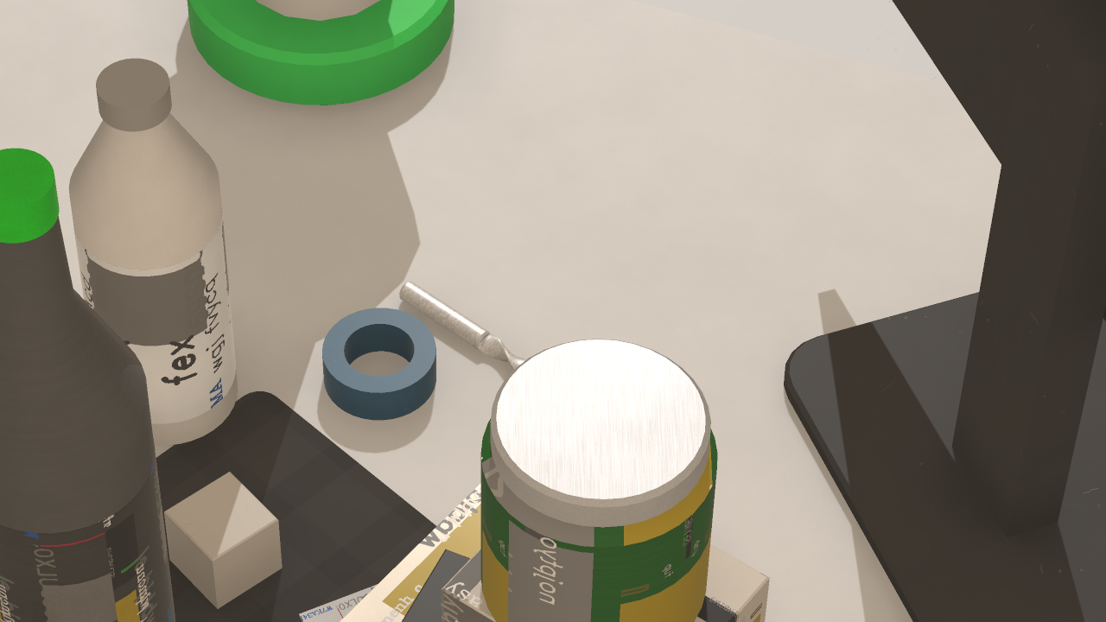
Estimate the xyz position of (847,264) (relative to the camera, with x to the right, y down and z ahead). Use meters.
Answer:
(0.140, -0.022, 1.468)

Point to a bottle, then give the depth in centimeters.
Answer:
(157, 250), 129.2 centimeters

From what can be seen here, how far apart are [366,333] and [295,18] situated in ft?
0.641

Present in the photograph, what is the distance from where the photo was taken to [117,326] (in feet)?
4.363

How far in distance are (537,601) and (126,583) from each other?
184 mm

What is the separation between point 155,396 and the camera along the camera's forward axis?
1.360m

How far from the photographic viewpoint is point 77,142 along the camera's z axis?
151.5 cm

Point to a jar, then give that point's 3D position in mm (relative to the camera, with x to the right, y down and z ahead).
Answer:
[597, 488], at (15, 61, 1068)

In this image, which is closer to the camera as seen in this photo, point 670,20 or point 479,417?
point 479,417

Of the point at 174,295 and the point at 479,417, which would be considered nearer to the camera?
the point at 174,295

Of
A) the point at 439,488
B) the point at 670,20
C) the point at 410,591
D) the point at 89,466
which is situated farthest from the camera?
the point at 670,20

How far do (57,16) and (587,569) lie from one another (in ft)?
1.992

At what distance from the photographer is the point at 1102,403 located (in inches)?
55.10

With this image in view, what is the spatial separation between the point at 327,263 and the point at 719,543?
24.5 cm

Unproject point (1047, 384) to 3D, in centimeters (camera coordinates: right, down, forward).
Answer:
(20.4, 3.0, 127.4)

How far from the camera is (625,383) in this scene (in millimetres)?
1101

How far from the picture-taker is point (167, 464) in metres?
1.377

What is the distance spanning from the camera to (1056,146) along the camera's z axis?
1195mm

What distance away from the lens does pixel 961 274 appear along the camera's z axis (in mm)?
1466
